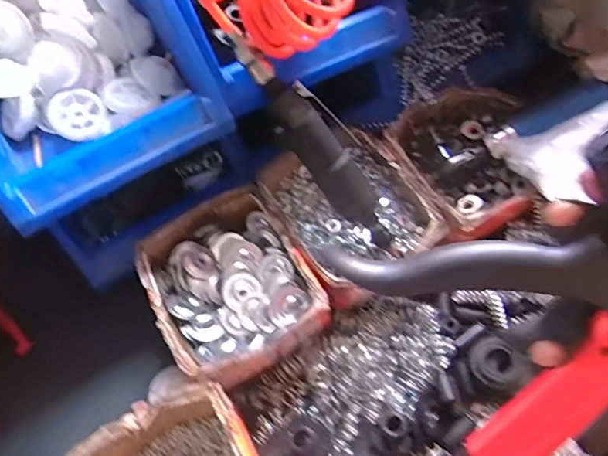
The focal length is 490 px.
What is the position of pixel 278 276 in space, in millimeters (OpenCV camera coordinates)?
(-25, 47, 473)

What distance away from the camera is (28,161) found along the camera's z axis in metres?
0.458

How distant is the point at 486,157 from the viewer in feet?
1.591

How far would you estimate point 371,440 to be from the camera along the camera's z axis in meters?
0.432

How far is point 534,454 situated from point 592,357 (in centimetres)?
5.4

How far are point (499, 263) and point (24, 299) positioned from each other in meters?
0.531

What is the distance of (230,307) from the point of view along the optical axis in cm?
46.6

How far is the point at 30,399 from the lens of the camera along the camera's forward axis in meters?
0.537

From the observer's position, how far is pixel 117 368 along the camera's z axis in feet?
1.955

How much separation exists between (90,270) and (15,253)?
121 mm

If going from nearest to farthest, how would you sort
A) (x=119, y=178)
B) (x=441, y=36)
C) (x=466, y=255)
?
1. (x=466, y=255)
2. (x=119, y=178)
3. (x=441, y=36)

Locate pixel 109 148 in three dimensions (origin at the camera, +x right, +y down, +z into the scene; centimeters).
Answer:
(-15.9, -6.5, 40.2)

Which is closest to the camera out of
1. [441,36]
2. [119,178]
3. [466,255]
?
[466,255]

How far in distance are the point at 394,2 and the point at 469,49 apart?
0.175 m

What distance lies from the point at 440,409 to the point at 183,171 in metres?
0.344

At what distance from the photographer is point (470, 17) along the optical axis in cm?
60.3

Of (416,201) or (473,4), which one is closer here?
(416,201)

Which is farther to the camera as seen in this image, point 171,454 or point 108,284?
point 108,284

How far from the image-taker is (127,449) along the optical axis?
1.313 feet

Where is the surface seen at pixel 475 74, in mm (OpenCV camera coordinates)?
(204, -183, 577)

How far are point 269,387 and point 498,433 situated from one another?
0.262 meters

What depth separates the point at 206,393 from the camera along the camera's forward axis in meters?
0.398

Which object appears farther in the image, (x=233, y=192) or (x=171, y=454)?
(x=233, y=192)
